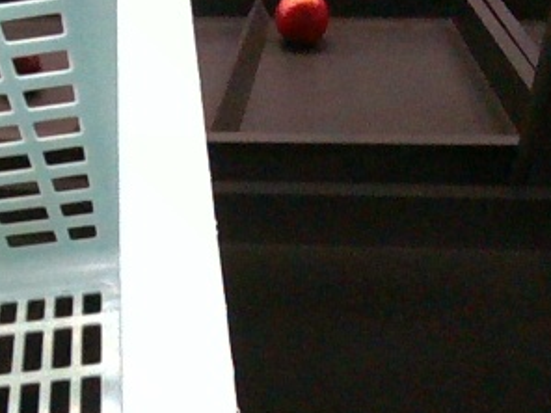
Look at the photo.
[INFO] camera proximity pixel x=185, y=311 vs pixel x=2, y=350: pixel x=185, y=311
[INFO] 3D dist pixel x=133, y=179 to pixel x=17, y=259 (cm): 22
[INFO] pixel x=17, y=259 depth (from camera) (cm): 33
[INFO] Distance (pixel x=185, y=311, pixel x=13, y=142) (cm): 20
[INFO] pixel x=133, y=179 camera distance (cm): 14
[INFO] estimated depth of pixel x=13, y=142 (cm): 29
